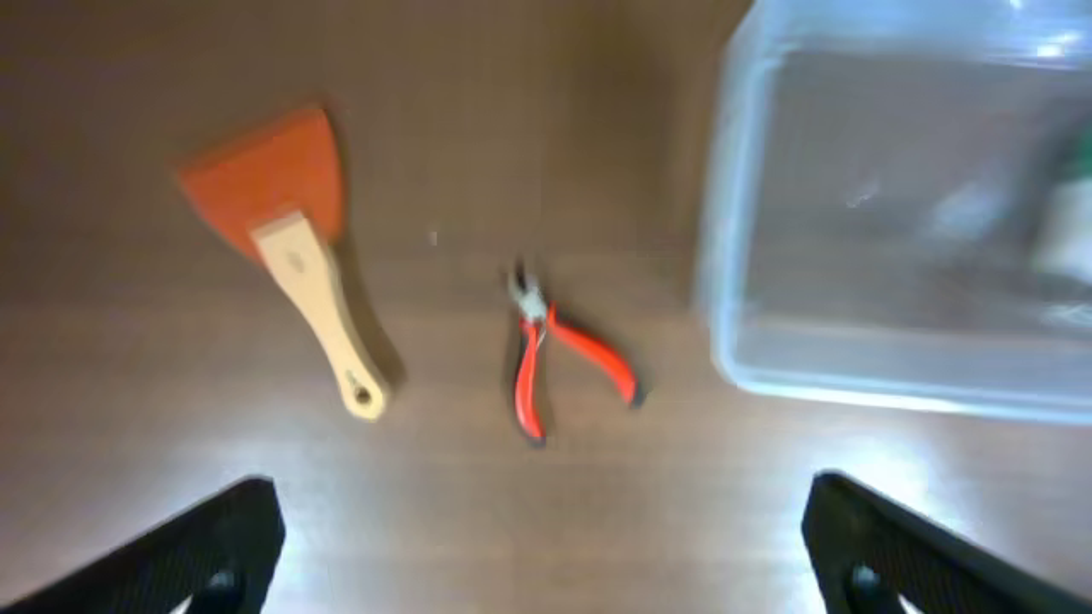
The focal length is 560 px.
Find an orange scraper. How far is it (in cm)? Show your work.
Location: (263, 185)
Endpoints: (247, 136), (377, 416)
Size in pixels = √((377 - 247)² + (416 - 136)²) = 309 px
Real size ≈ 18.4 cm
Distance = focal length · real size / size in pixels = 560 · 18.4 / 309 = 33.3 cm
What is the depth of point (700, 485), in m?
0.358
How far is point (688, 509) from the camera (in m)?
0.362
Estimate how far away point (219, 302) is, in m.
0.349
